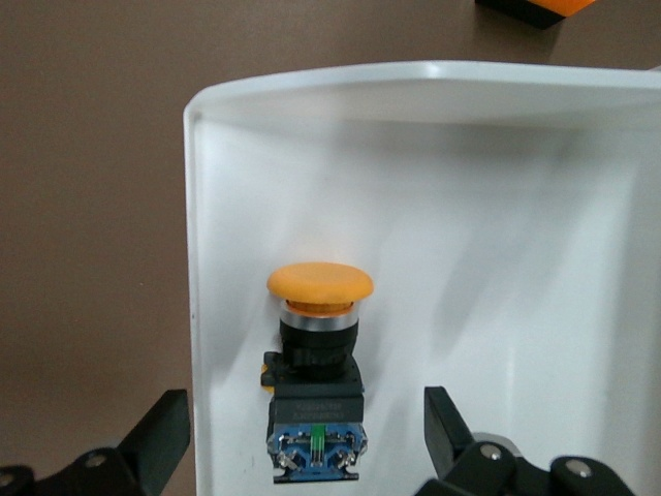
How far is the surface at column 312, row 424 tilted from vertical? About 79°.
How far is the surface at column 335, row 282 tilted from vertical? About 19°.
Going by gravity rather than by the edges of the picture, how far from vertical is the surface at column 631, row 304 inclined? About 35°.
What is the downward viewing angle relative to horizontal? About 79°.
